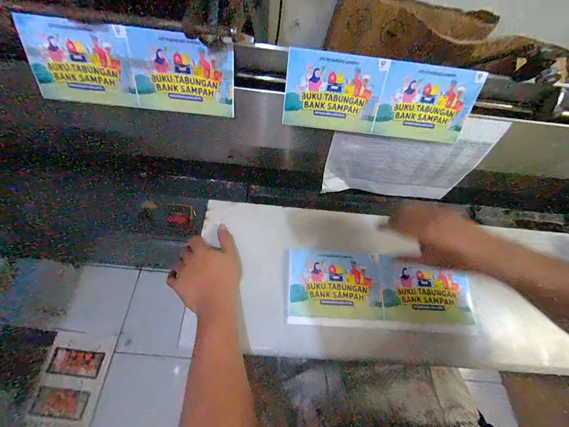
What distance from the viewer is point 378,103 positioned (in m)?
0.396

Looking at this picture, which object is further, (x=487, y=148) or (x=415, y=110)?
(x=487, y=148)

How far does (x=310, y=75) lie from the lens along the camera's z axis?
377mm

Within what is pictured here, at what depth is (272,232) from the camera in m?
0.437

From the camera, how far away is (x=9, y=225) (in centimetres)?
38.6

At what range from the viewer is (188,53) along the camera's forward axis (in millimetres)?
363

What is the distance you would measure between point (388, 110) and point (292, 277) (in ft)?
1.040

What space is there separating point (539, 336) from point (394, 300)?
225mm

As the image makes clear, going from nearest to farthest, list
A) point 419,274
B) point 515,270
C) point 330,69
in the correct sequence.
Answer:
point 330,69 → point 419,274 → point 515,270

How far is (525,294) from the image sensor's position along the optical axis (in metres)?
0.500

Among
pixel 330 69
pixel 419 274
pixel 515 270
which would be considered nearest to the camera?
pixel 330 69

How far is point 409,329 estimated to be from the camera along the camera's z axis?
15.25 inches

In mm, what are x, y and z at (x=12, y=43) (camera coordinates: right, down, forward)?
(-415, -258, 370)

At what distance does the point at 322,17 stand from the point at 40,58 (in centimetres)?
77.6

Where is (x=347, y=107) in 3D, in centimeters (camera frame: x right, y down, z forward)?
(10.4, -17.3, 39.9)

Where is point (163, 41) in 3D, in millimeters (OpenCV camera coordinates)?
(-177, -252, 356)

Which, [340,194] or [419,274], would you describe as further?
[340,194]

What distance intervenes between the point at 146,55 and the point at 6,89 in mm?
224

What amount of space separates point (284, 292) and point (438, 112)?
0.393m

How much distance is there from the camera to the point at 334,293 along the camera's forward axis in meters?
0.394

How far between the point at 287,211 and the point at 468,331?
367 mm

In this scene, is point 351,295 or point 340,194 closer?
point 351,295

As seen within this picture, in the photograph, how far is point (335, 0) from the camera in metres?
0.753
